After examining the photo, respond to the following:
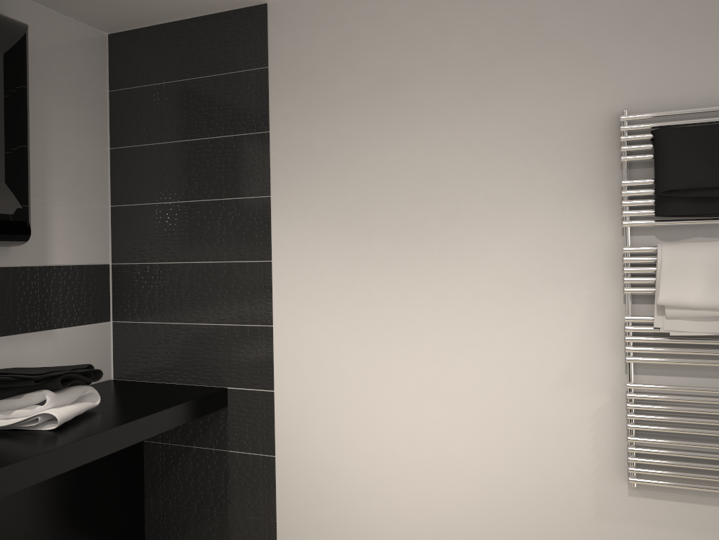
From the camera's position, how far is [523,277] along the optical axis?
7.52 feet

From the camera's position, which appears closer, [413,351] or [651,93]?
[651,93]

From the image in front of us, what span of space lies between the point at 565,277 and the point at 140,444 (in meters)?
2.07

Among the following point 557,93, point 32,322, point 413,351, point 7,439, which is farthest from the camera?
point 32,322

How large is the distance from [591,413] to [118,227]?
2.25 m

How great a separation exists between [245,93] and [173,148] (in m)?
0.44

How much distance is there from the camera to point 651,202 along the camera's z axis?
2.09 m

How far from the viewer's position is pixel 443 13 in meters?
2.41

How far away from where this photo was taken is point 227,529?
2768mm

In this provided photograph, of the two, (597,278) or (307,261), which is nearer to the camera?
(597,278)

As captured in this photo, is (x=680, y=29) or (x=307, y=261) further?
(x=307, y=261)

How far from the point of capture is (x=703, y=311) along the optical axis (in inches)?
78.4

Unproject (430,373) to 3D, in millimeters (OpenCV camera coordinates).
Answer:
(275, 480, 2424)

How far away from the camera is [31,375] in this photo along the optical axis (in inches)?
84.6

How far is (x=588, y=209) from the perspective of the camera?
2.21m

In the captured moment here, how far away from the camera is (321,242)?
2602mm

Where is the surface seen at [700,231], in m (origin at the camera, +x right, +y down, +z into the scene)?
(1.14, -0.06, 2.08)

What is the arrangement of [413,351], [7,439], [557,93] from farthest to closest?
[413,351], [557,93], [7,439]

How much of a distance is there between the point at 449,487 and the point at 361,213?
1.12m

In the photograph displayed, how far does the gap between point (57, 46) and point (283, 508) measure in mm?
2247

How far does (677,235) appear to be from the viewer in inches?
82.8

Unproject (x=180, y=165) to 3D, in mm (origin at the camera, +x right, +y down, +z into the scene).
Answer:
(-827, -387, 2870)

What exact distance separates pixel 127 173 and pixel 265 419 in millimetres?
1339
